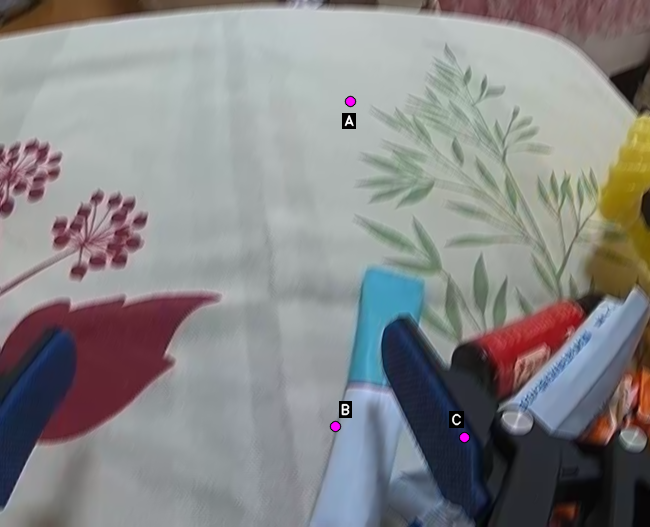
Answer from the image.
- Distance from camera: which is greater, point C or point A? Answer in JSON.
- {"answer": "point A"}
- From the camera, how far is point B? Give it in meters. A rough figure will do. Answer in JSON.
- {"answer_m": 0.14}
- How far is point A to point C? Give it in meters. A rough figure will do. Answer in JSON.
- {"answer_m": 0.20}
